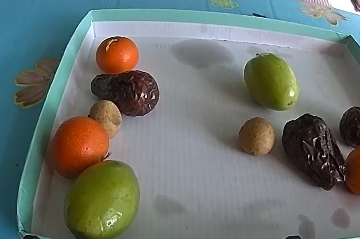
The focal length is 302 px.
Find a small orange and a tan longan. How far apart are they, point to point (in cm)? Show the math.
Small orange: pixel (117, 55), depth ≈ 23.5 cm
Tan longan: pixel (106, 118), depth ≈ 19.9 cm
Difference across the image ≈ 5.7 cm
Depth difference = 23.5 - 19.9 = 3.6 cm
Total distance = √(difference across the image² + depth difference²) = √(5.7² + 3.6²) = 6.7 cm
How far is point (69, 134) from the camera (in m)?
0.172
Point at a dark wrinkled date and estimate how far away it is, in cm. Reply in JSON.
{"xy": [126, 92], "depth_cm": 20.5}
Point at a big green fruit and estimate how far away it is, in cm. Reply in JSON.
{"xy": [101, 201], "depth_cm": 14.9}
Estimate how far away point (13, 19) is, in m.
0.327
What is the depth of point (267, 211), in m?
0.184
